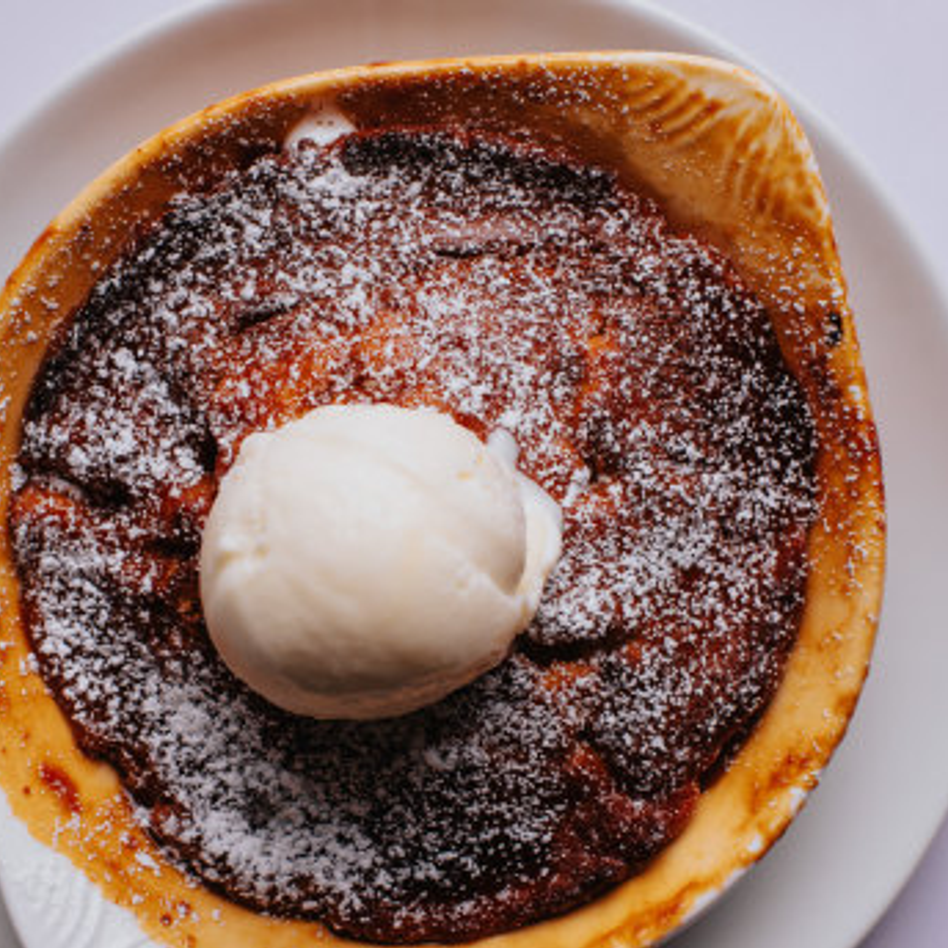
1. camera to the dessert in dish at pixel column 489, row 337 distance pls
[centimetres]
26.4 cm.
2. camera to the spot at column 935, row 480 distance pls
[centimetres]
28.2 cm.
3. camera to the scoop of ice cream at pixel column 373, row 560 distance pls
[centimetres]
24.0 cm.
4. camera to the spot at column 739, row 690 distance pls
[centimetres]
26.5 cm.
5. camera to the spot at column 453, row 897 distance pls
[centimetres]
26.9 cm.
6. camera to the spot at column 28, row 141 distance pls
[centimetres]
28.1 cm.
